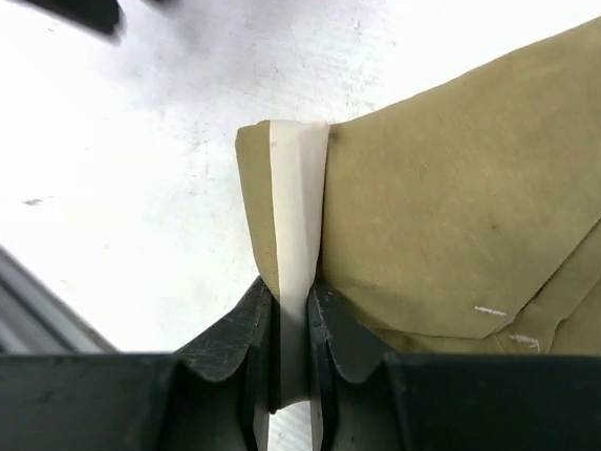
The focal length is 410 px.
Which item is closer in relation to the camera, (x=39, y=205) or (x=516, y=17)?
(x=516, y=17)

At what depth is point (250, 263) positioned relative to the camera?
0.552ft

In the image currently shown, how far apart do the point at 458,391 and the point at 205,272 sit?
0.513ft

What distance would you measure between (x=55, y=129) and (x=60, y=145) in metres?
0.012

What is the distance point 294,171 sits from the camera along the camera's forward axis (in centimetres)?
13.2

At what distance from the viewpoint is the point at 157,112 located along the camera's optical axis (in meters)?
0.199

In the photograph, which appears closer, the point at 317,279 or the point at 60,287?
the point at 317,279

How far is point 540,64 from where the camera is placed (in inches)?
4.77

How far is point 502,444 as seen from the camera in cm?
2.9

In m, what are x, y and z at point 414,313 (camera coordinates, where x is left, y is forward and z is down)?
(-0.035, 0.125, 0.027)

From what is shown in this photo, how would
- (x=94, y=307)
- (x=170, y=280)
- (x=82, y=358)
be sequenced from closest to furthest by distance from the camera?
1. (x=82, y=358)
2. (x=170, y=280)
3. (x=94, y=307)

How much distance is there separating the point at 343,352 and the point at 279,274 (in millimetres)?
54

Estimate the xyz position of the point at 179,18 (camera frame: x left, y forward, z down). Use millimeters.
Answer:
(58, 198, -100)

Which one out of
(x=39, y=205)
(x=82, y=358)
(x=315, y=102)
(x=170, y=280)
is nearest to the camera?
(x=82, y=358)

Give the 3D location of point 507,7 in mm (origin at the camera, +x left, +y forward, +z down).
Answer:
(-66, 132, -70)

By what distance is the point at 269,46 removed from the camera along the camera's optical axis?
17.3 centimetres

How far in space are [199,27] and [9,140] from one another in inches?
6.27

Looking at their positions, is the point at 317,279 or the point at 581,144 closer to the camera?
the point at 581,144

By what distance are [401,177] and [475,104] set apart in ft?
0.102

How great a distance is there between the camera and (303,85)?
164 millimetres

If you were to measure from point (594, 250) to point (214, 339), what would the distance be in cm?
9.8

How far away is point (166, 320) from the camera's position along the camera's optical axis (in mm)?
186

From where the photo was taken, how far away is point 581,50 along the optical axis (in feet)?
0.384
